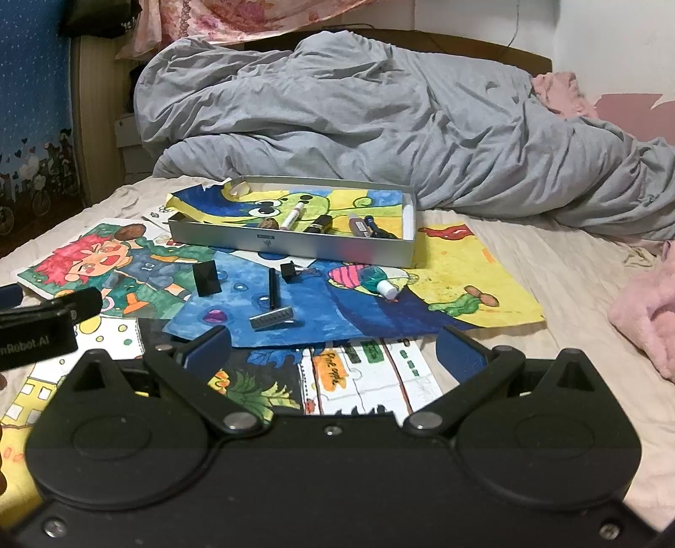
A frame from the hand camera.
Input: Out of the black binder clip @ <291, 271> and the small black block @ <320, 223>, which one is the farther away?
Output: The small black block.
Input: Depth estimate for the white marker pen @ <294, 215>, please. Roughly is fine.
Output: Approx. 19 in.
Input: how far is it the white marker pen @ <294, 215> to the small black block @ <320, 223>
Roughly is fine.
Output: Approx. 3 in.
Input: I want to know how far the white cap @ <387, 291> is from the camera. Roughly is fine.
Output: Approx. 12 in.
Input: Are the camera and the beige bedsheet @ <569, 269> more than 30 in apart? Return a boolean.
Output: False
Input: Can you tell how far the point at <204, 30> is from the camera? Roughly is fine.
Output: Approx. 39 in.
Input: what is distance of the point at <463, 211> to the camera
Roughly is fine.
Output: Approx. 21 in.
